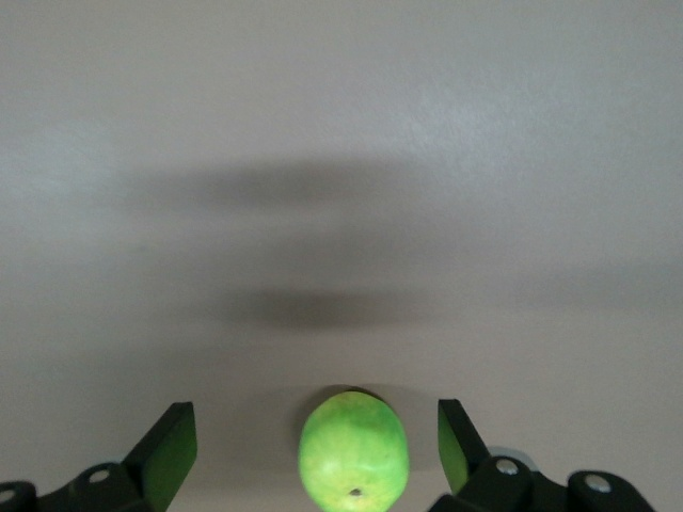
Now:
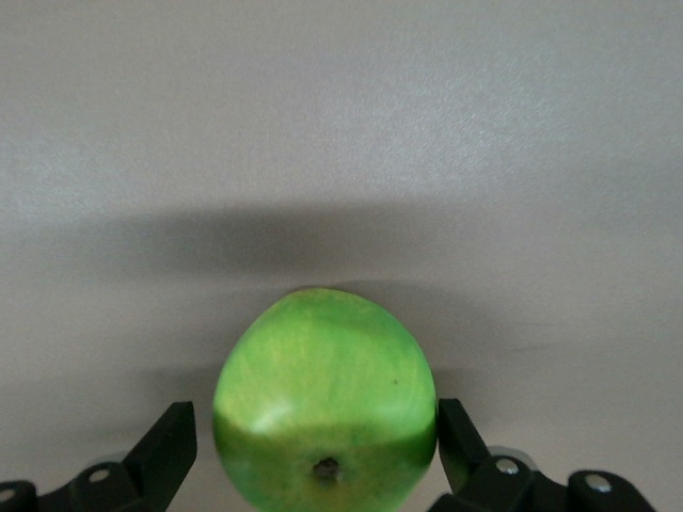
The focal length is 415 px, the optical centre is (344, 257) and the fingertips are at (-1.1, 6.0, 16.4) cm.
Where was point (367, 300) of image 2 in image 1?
[375, 398]
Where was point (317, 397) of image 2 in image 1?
[351, 463]
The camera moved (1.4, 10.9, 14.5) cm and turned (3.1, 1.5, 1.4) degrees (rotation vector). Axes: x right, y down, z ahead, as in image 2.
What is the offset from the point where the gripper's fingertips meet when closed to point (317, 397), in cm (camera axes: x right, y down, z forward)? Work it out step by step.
Match in image 1: (351, 463)
Lens distortion: small
With the camera's turn undone = (351, 463) rotated by (-3.1, -1.5, -1.4) degrees = (346, 492)
Shift in y = 492 - 397 = 95 px
Pixels from centre = 492 - 257 = 235 px
Depth = (focal length × move down - pixels from centre × move ahead) / shift = (415 × 10.9 - 235 × 14.5) / 95 = (4523.5 - 3407.5) / 95 = 1116 / 95 = 11.7 cm
Right of the camera = (x - centre x) × depth / focal length = (317 - 344) × 11.7 / 415 = -0.8 cm
Down from the camera = (y - centre y) × depth / focal length = (397 - 257) × 11.7 / 415 = 3.9 cm
From the fingertips = (right, down, depth) - fingertips = (-0.8, 3.9, 11.7) - (-1.1, 6.0, 16.4) = (0.3, -2.1, -4.7) cm
Between the fingers? no
